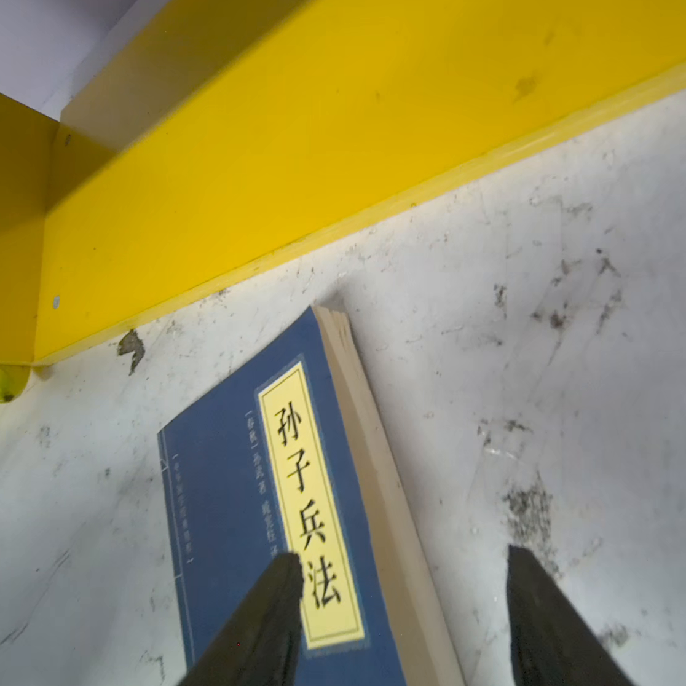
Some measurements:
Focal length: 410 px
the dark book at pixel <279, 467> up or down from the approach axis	Down.
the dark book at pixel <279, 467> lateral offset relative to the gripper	4.9 centimetres left.
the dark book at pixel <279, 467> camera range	16.9 centimetres.
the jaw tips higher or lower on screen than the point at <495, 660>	Higher.
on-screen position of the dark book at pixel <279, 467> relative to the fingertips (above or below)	Above.
